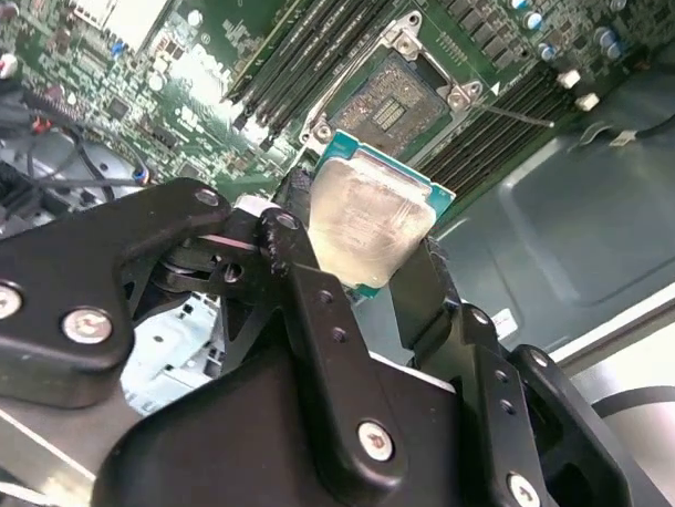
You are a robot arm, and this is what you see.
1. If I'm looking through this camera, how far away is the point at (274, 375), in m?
About 0.073 meters.
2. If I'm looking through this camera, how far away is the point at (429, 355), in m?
About 0.117 meters.
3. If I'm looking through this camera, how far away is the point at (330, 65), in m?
About 0.260 meters.
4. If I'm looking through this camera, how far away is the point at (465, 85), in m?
About 0.267 meters.
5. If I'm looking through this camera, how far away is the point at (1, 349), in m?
About 0.052 meters.
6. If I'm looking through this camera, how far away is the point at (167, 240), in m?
About 0.087 meters.
